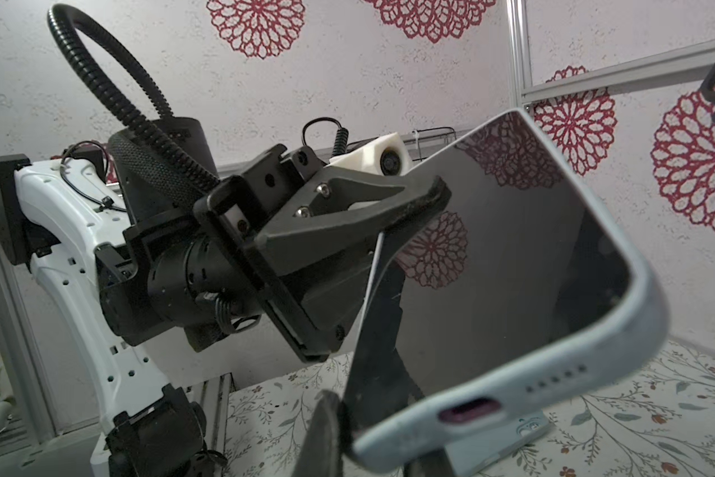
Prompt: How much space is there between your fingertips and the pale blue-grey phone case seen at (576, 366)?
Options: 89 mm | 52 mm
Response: 52 mm

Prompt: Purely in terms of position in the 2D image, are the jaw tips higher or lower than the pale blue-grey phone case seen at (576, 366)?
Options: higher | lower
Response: lower

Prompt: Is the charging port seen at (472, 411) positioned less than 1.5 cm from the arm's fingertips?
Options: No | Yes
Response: No

